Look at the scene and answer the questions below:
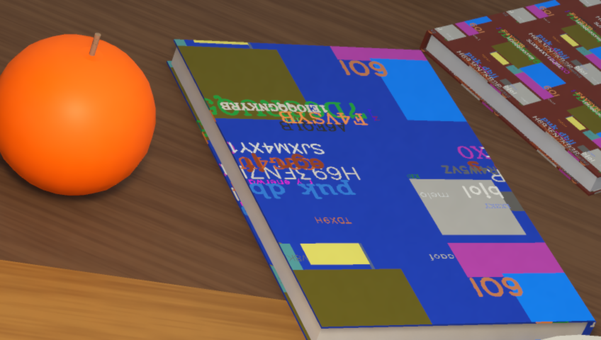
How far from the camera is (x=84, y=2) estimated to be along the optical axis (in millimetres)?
1034

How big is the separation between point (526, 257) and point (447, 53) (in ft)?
0.551

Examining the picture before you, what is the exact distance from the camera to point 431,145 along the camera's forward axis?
1.000 metres

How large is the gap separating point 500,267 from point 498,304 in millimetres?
27

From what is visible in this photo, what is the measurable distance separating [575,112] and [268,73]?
16.5cm

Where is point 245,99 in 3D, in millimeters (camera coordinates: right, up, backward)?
(-25, 32, -983)

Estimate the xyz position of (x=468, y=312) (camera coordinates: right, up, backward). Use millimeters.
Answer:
(71, -60, -907)

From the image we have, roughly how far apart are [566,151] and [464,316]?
165mm

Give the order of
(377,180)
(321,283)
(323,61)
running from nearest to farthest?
1. (321,283)
2. (377,180)
3. (323,61)

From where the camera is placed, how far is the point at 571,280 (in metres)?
0.975

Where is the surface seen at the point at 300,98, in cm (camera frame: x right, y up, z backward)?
(0.0, 3.3, -99.8)

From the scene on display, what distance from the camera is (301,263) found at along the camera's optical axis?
898mm

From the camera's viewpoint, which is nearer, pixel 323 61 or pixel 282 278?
pixel 282 278

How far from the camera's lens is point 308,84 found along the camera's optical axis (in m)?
1.010

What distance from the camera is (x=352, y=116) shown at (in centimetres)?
99.9

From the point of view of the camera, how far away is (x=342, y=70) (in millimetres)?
1029

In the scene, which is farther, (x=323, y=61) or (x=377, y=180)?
(x=323, y=61)

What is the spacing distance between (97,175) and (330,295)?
108 millimetres

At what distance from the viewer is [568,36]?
1128 millimetres

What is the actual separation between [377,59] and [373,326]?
0.205 metres

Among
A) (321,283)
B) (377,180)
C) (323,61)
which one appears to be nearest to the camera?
(321,283)

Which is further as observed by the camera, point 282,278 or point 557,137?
point 557,137

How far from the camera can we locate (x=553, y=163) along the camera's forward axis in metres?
1.047
